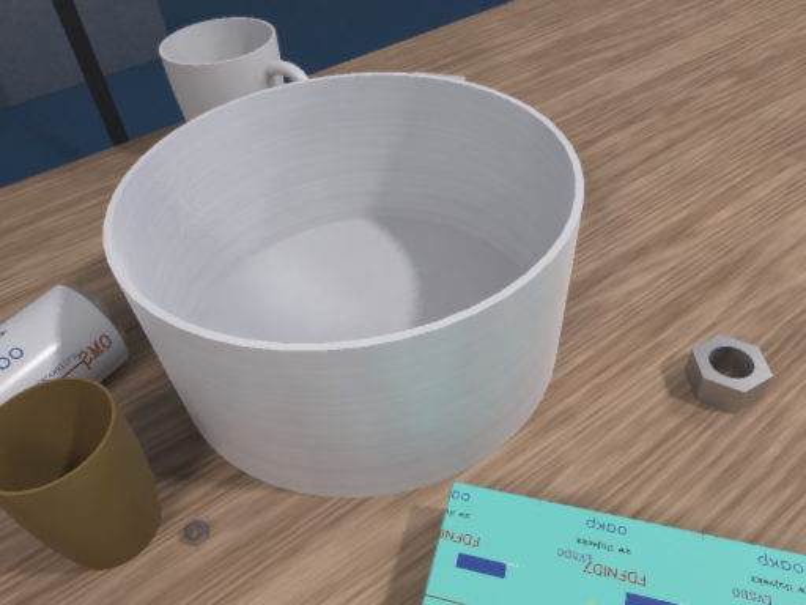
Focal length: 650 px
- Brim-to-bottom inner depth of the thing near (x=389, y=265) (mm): 100 mm
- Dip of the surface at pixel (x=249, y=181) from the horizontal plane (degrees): 88 deg
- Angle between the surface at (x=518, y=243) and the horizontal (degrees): 89 deg
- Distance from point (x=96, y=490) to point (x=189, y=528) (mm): 57 mm
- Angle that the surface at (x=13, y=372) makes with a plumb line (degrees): 49 deg
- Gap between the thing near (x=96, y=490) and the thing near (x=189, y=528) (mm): 13 mm
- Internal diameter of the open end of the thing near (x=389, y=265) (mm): 210 mm
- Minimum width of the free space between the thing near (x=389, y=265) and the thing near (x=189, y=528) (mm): 29 mm
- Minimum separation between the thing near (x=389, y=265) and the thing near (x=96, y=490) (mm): 25 mm
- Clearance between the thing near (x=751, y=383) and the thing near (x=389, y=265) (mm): 64 mm
